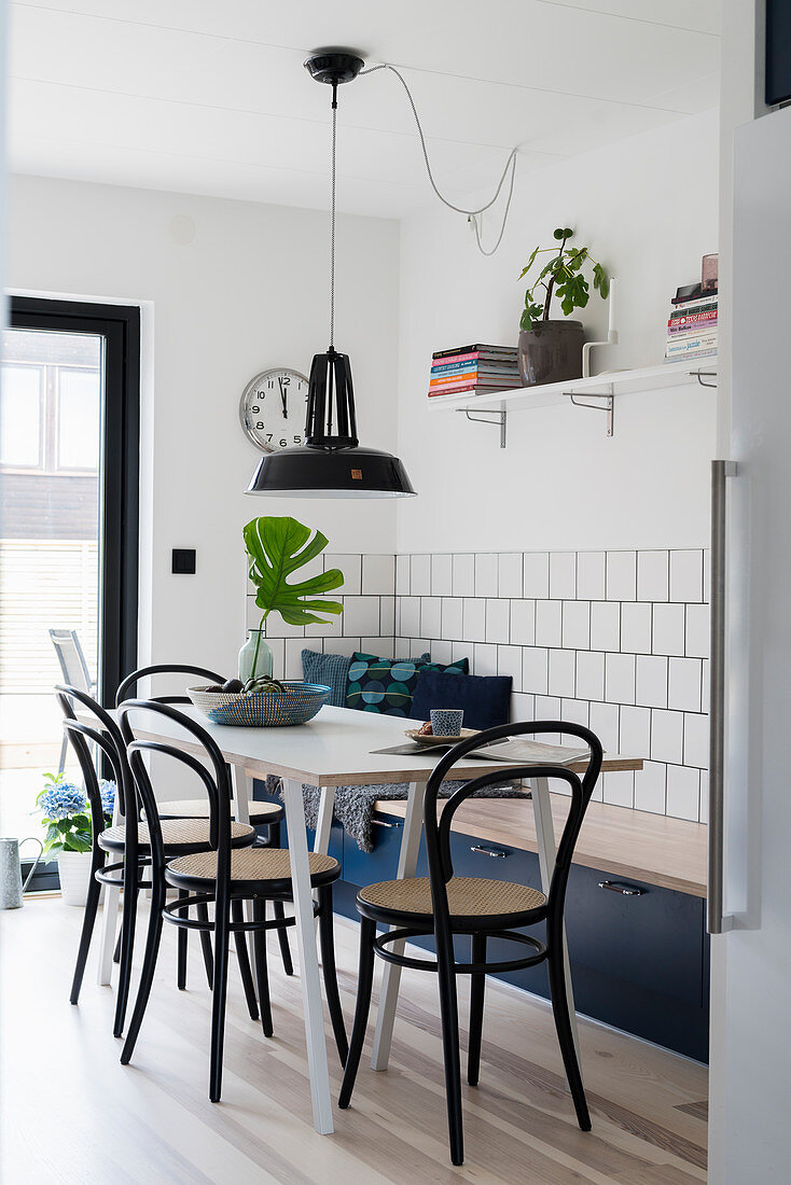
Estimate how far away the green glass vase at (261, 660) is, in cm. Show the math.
Edges: (253, 629), (253, 678)
Real size ≈ 13.9 cm
Size in the image = 678 − 629 = 49 px
Focal length ≈ 1290 px
Distance from the camera = focal length × real size ÷ size in the image = 1290 × 13.9 ÷ 49 = 365.9 cm
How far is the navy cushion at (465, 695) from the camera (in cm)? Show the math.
Edges: (412, 698), (511, 704)
Real size ≈ 35.8 cm
Size in the image = √((511 − 412)² + (704 − 698)²) = 99 px
Distance from the camera = focal length × real size ÷ size in the image = 1290 × 35.8 ÷ 99 = 466.5 cm
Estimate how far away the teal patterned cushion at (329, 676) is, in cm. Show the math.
Edges: (330, 653), (331, 705)
Real size ≈ 20.5 cm
Size in the image = √((331 − 330)² + (705 − 653)²) = 52 px
Distance from the camera = focal length × real size ÷ size in the image = 1290 × 20.5 ÷ 52 = 508.6 cm
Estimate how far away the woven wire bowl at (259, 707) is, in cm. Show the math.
Edges: (190, 702), (330, 693)
Real size ≈ 38.4 cm
Size in the image = √((330 − 190)² + (702 − 693)²) = 140 px
Distance from the camera = focal length × real size ÷ size in the image = 1290 × 38.4 ÷ 140 = 353.8 cm
